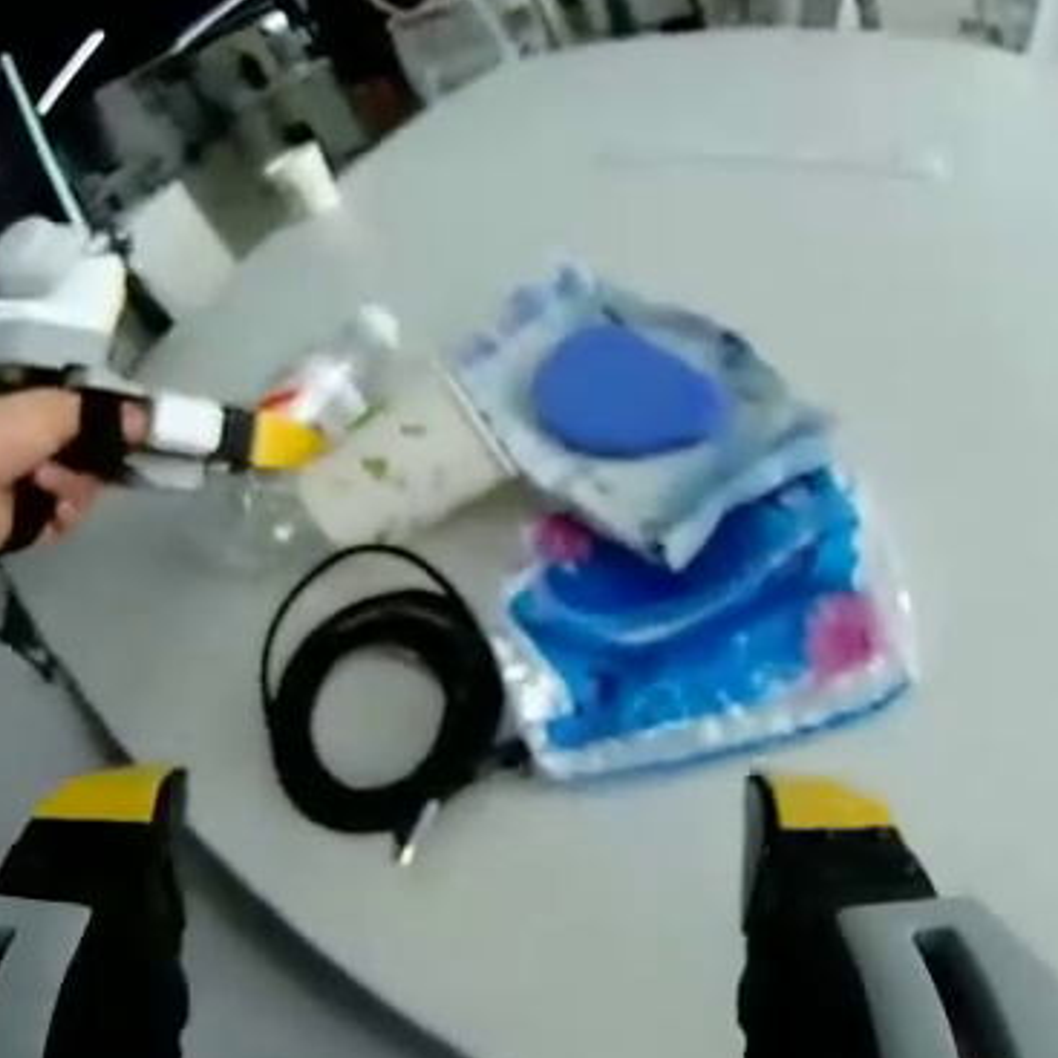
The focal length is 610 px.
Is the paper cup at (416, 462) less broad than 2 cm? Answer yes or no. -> no
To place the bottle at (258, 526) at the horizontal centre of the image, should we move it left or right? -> right
